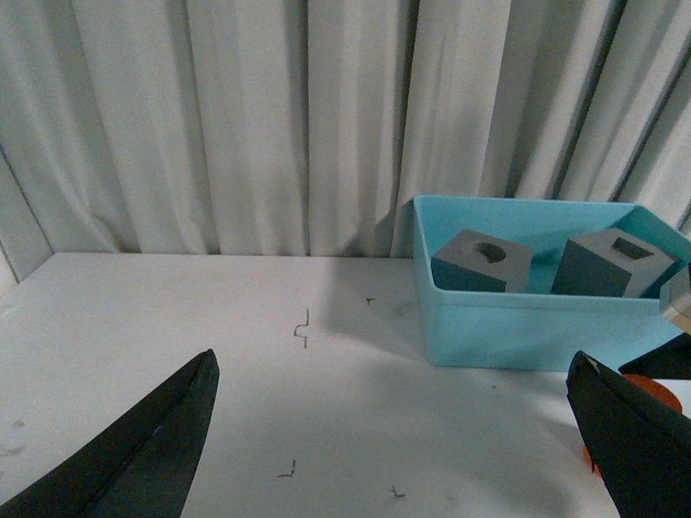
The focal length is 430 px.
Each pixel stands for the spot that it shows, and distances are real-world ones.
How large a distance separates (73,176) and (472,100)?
1.753 ft

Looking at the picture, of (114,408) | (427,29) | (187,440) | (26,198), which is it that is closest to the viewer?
(187,440)

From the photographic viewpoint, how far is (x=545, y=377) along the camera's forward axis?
1.489 feet

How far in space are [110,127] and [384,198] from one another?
1.186 feet

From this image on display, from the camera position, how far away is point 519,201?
59.6 centimetres

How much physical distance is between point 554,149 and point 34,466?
66.0cm

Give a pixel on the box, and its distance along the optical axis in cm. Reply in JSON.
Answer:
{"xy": [518, 324], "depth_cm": 42.0}

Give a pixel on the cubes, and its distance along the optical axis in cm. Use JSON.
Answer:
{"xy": [481, 264], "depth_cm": 47.7}

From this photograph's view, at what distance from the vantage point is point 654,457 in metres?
0.076

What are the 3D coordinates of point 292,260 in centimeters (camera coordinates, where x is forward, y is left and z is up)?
(65.0, 8.0, 0.7)

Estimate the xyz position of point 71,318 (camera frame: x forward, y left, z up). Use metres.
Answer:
(0.528, 0.338, -0.066)

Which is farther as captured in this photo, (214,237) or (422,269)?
(214,237)

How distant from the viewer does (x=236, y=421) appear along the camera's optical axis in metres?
0.404

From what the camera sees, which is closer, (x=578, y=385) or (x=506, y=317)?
(x=578, y=385)

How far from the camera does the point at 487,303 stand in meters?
0.406

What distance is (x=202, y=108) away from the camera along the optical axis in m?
0.521

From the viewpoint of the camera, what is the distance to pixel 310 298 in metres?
0.569

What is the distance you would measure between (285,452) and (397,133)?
0.393 m

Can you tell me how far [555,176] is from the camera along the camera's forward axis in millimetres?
595
